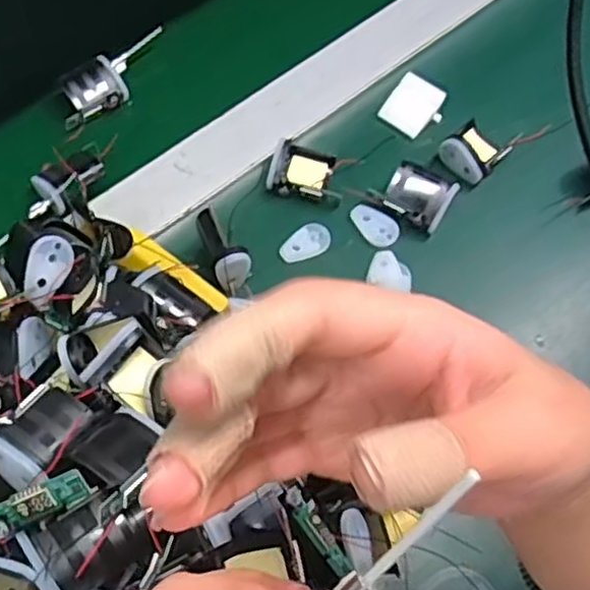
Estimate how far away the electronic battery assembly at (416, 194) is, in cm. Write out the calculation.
Endpoints: (390, 178), (446, 212)
Actual size ≈ 4.4 cm
Apparent size = sqrt((446 - 390)^2 + (212 - 178)^2) = 66 px
Focal length ≈ 710 px
Distance from the camera = focal length * actual size / apparent size = 710 * 4.4 / 66 = 47.3 cm
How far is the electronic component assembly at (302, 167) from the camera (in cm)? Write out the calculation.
Endpoints: (267, 170), (334, 170)
Actual size ≈ 4.6 cm
Apparent size = 334 - 267 = 67 px
Distance from the camera = focal length * actual size / apparent size = 710 * 4.6 / 67 = 48.7 cm
